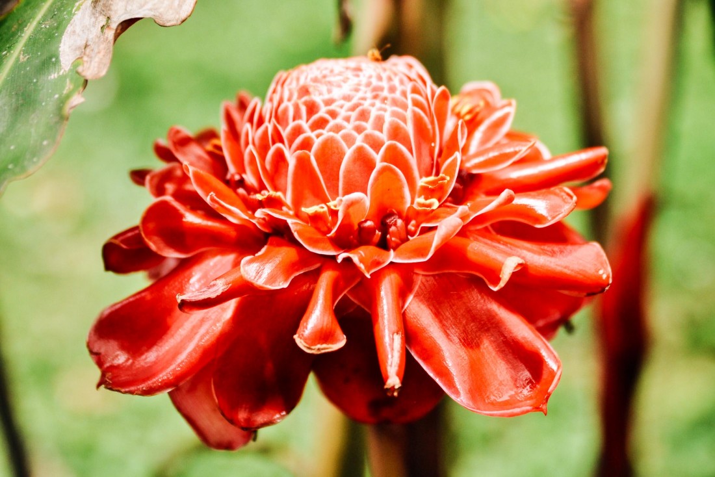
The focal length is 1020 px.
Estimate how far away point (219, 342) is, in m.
0.286
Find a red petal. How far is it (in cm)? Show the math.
Position in the image: (479, 348)
Opposite edges: (416, 294), (545, 403)
Span in the image = sqrt((545 - 416)^2 + (403 - 294)^2) = 169 px
Physical span ≈ 4.6 cm
Depth = focal length * physical span / span in the image = 1020 * 4.6 / 169 = 27.8 cm
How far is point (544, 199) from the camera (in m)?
0.299
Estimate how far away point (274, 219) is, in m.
0.298
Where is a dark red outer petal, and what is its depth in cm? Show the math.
Position in the image: (264, 358)
Opposite edges: (244, 428), (304, 275)
Span in the image = sqrt((304 - 244)^2 + (428 - 275)^2) = 164 px
Physical span ≈ 4.7 cm
Depth = focal length * physical span / span in the image = 1020 * 4.7 / 164 = 29.2 cm
